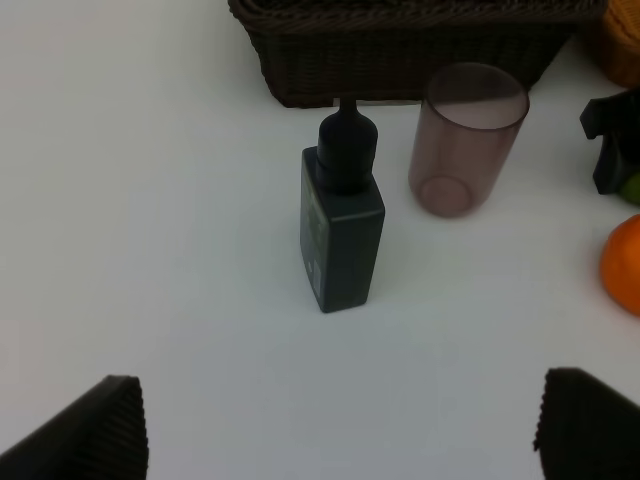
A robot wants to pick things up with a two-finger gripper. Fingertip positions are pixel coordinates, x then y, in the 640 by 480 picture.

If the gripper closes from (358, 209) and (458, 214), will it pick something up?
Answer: No

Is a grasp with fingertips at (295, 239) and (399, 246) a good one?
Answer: No

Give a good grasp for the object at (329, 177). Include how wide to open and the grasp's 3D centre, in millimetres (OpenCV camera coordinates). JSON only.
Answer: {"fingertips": [[300, 177], [392, 160]], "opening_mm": 55, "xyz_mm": [12, -42, 344]}

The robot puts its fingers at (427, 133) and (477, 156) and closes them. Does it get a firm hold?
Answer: No

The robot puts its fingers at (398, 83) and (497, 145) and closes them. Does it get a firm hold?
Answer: No

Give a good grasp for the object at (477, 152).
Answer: [[402, 115], [530, 149]]

